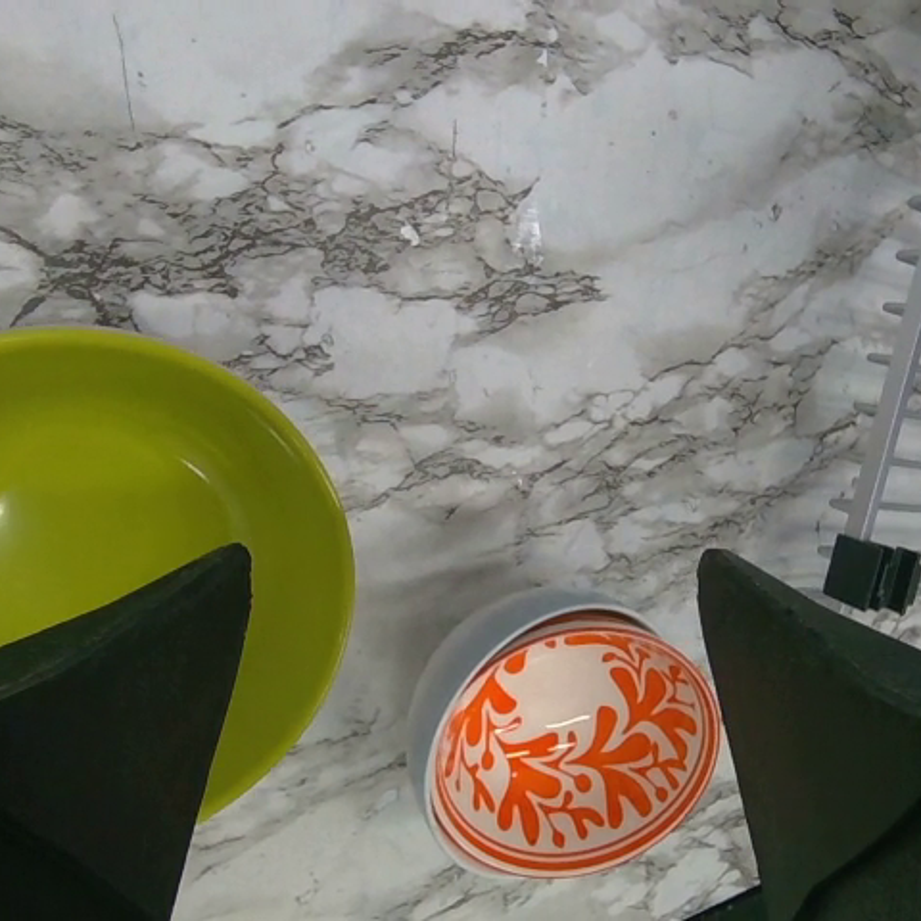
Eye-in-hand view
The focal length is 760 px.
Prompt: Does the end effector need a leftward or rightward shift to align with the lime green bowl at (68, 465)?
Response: left

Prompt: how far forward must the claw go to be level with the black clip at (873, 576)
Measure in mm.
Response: 95

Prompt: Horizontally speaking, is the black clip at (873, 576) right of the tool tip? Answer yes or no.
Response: Yes

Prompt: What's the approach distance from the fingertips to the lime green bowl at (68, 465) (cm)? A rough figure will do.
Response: 4

